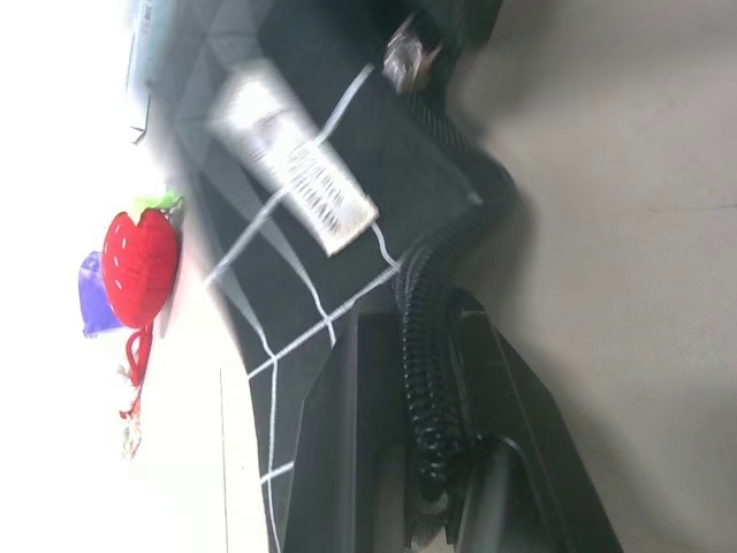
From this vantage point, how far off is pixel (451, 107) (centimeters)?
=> 11.1 cm
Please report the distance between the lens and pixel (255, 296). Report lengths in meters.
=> 0.152 m
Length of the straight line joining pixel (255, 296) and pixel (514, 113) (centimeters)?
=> 9.8 cm
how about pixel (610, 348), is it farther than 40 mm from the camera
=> yes
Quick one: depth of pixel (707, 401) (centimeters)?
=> 7.0 cm
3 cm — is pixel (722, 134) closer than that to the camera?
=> no
